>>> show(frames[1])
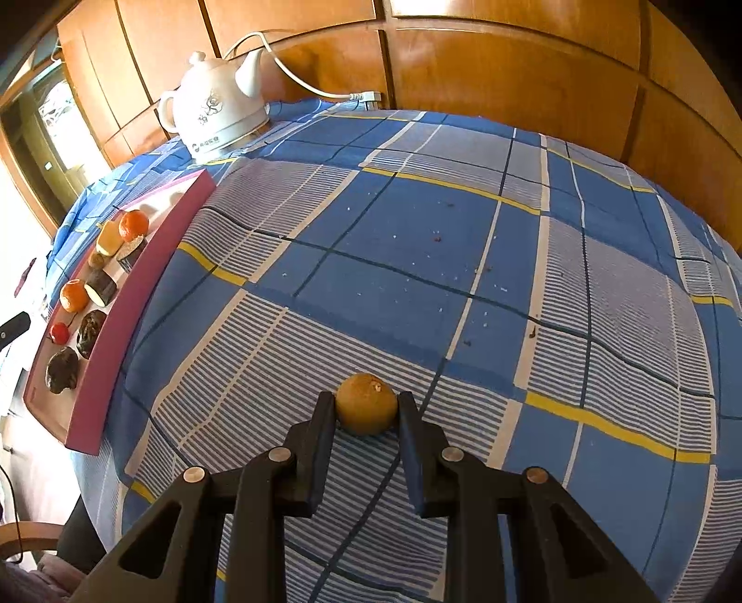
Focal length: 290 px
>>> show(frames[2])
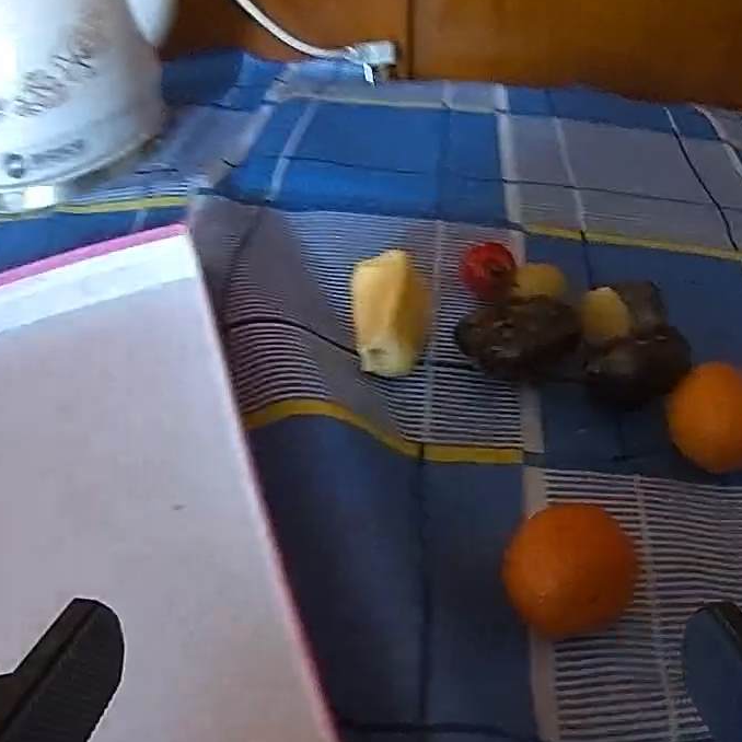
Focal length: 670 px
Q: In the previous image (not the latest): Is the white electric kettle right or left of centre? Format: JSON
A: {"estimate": "left"}
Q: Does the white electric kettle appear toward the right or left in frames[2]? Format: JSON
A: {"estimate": "left"}
